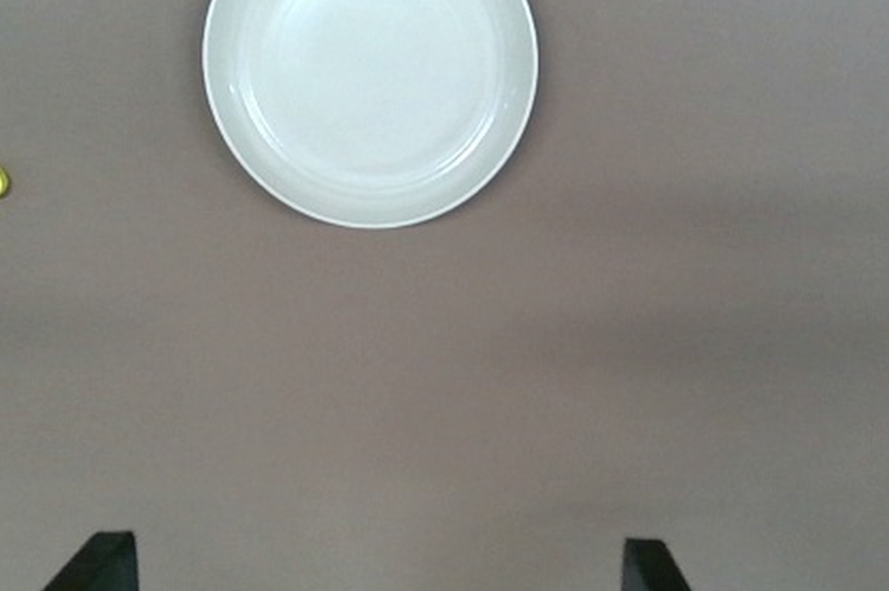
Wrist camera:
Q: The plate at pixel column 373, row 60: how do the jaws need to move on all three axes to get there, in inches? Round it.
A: left by 1 in, up by 5 in, forward by 14 in
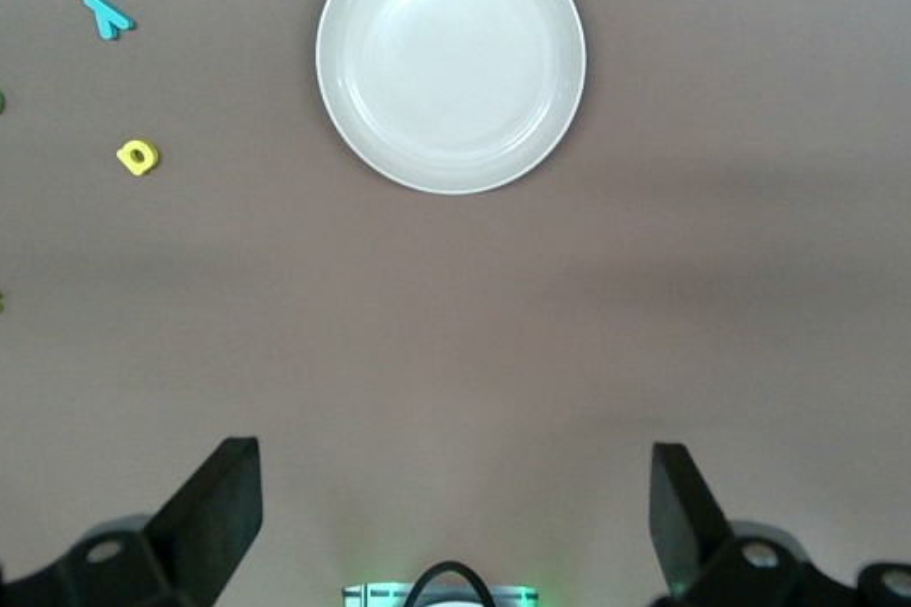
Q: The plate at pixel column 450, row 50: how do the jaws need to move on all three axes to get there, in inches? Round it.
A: left by 1 in, up by 6 in, forward by 14 in
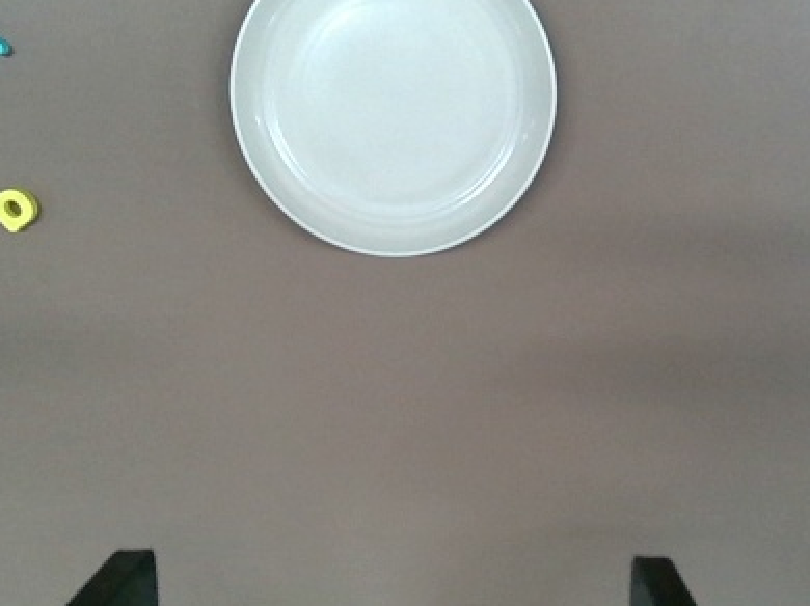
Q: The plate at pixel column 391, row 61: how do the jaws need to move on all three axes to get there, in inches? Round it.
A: left by 1 in, up by 6 in, forward by 14 in
